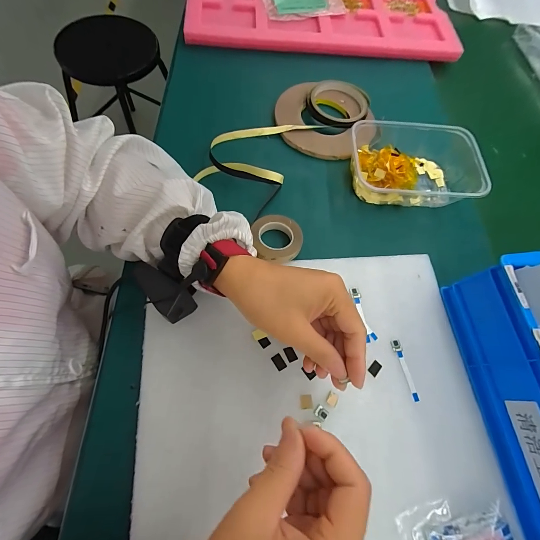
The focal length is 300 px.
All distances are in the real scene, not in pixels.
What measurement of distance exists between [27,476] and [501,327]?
1.490 feet

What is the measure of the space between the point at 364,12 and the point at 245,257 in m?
0.583

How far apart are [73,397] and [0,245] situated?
6.84 inches

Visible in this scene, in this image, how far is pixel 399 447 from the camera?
286 millimetres

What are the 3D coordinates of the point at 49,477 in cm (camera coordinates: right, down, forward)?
(-20.6, 19.3, 27.5)

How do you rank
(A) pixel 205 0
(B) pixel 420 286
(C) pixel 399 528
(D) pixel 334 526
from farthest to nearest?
(A) pixel 205 0
(B) pixel 420 286
(C) pixel 399 528
(D) pixel 334 526

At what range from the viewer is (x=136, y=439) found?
10.32 inches

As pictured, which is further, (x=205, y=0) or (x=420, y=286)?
(x=205, y=0)

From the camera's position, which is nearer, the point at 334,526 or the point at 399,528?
the point at 334,526

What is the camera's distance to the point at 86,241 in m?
0.337

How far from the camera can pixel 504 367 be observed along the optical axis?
289 mm

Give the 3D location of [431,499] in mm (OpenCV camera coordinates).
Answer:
(142, 201, 274)

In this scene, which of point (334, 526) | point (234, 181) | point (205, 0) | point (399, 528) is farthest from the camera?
point (205, 0)

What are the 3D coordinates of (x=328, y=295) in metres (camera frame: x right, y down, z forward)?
(0.046, 0.020, 0.237)

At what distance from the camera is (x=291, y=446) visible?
19.7 cm

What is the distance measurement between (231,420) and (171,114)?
537mm

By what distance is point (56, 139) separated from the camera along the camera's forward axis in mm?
247

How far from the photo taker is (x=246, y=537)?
165 mm

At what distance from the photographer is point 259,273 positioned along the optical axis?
9.67 inches

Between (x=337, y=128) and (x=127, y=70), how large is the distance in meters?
0.858

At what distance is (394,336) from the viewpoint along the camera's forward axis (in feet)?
1.074

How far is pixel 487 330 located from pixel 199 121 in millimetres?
552
